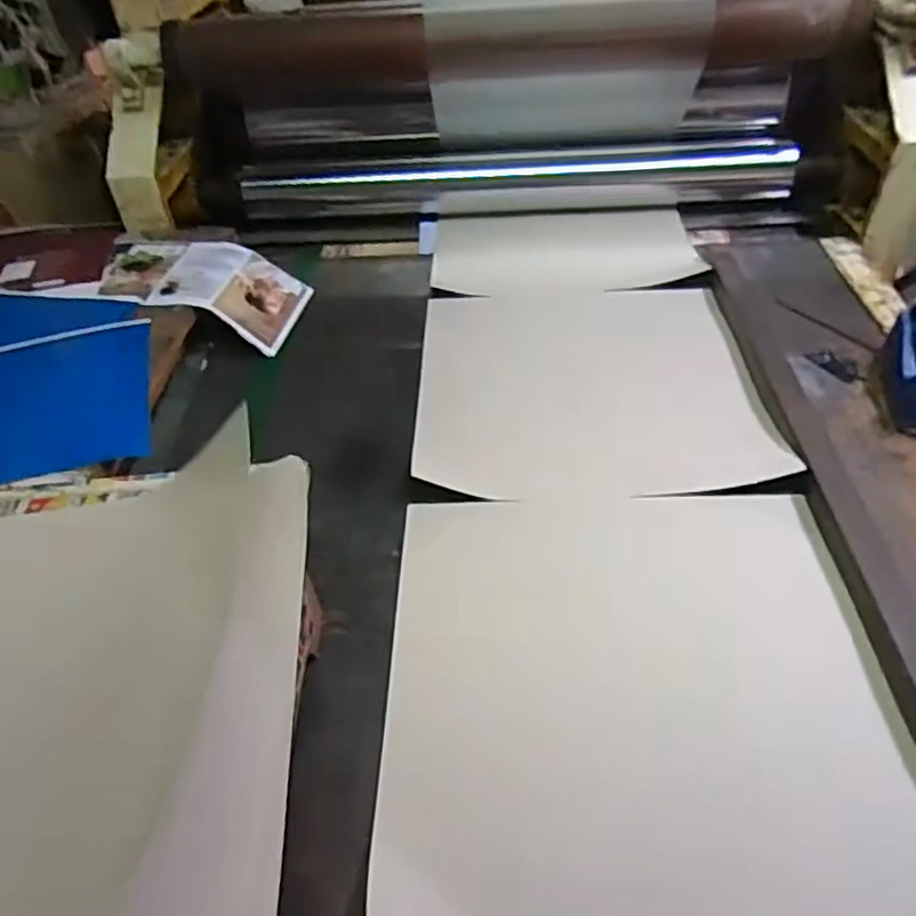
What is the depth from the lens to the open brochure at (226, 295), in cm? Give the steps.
Edges: (117, 251), (299, 318)
Actual size across the view: about 30.8 cm
Apparent size = sqrt((299 - 117)^2 + (318 - 251)^2) = 194 px
Focal length: about 720 px
Distance = focal length * actual size / apparent size = 720 * 30.8 / 194 = 114.3 cm
